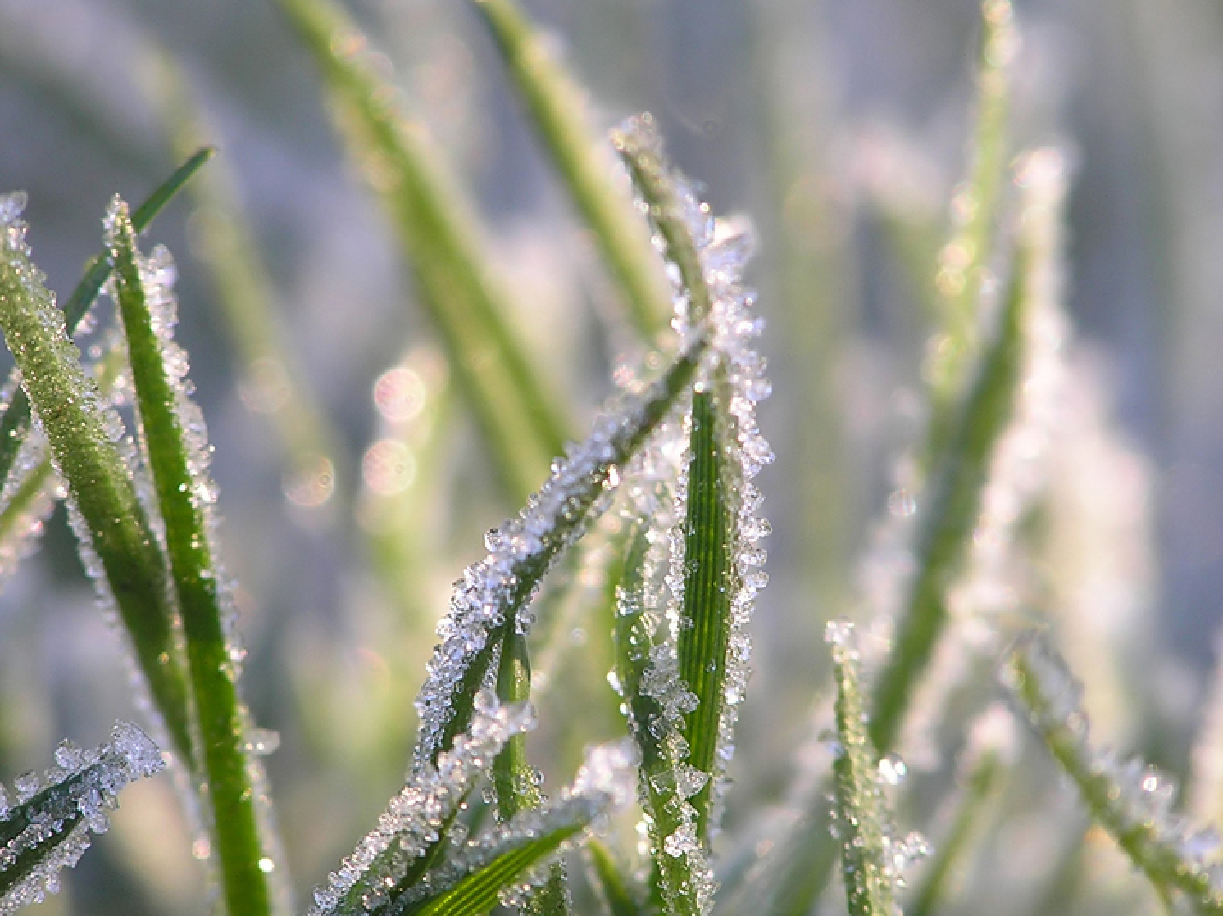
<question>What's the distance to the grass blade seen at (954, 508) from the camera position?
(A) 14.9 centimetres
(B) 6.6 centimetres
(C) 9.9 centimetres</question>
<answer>(C) 9.9 centimetres</answer>
